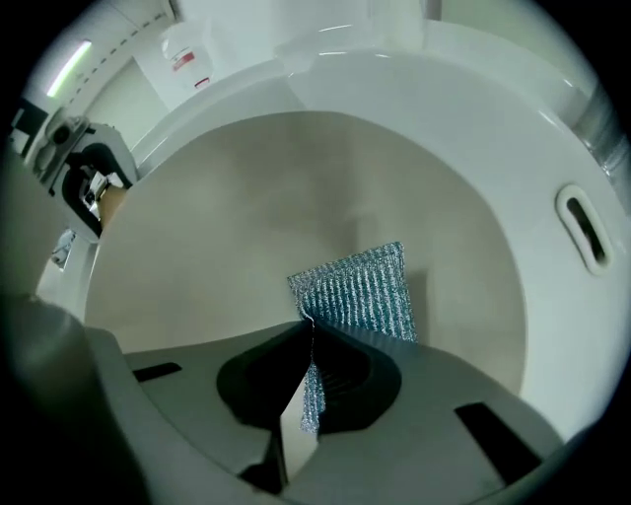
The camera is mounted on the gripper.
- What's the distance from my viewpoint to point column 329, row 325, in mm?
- About 98 mm.
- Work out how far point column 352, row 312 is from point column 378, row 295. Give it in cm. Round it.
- About 2 cm.
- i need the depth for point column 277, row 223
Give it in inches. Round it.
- About 6 in.
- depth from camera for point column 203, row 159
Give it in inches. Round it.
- About 4 in.
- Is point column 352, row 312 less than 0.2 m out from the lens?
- Yep.
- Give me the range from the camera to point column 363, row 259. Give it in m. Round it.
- About 0.11 m.
